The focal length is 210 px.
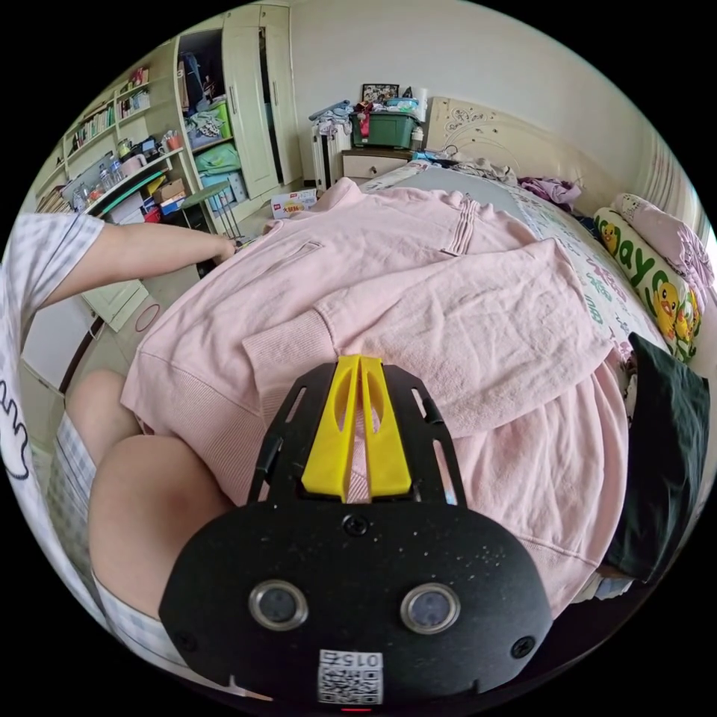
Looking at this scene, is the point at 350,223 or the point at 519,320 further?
the point at 350,223

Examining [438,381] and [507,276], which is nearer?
[438,381]

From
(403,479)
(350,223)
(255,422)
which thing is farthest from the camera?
(350,223)

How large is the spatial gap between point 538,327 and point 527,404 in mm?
142

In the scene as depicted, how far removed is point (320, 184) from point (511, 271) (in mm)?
2332

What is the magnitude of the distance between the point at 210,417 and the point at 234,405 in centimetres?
2.8

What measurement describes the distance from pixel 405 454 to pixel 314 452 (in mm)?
32

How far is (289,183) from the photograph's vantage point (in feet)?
6.594

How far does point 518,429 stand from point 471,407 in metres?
0.059

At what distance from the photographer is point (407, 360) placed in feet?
0.652

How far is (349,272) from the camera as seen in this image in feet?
0.924

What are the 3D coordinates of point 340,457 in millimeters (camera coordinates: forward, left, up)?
(67, 7, -32)

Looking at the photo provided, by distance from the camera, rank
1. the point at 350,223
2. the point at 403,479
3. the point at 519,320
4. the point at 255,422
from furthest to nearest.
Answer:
the point at 350,223
the point at 519,320
the point at 255,422
the point at 403,479

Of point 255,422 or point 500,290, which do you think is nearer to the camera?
point 255,422

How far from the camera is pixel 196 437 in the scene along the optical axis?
15.6 centimetres

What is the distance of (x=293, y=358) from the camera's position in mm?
192

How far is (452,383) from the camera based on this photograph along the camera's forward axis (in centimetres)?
18.6

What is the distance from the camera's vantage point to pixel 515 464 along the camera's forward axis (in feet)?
0.480

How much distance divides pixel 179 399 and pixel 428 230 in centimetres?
48.9

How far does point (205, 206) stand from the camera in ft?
4.298

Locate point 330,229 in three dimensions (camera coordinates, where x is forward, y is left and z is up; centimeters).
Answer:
(35.7, 5.7, 25.9)

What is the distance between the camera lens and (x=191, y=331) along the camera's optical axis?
0.203 meters

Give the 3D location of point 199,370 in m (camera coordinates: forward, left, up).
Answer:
(0.187, 0.174, -0.008)
